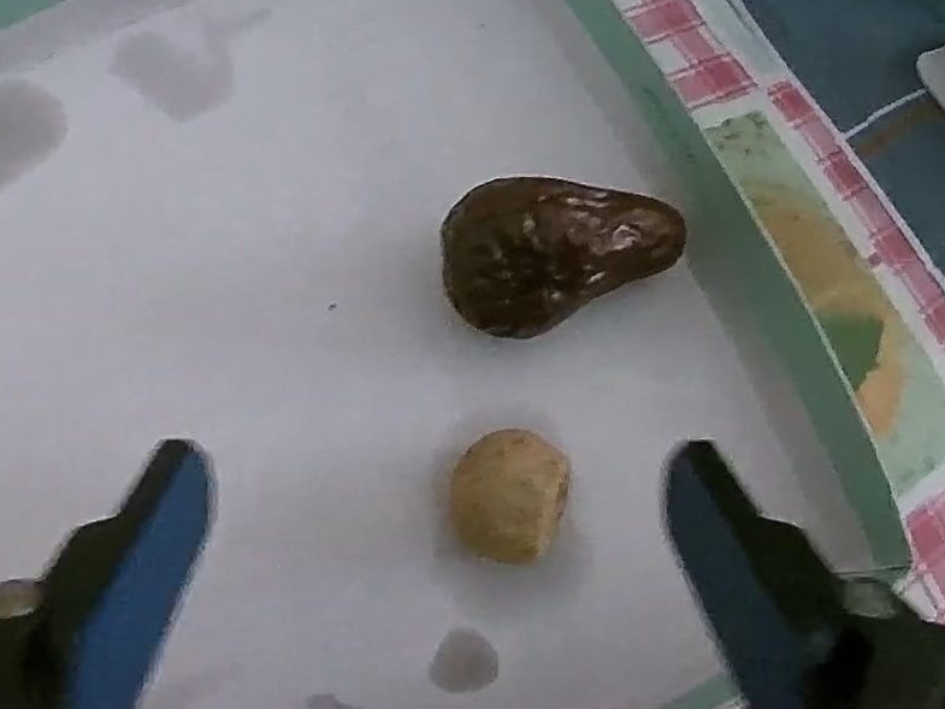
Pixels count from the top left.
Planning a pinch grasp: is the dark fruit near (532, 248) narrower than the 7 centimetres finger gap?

yes

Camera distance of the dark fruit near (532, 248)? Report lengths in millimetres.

around 146 millimetres

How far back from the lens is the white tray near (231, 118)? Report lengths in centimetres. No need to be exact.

around 19 centimetres

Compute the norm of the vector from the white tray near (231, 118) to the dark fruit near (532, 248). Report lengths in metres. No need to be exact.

around 0.10 metres

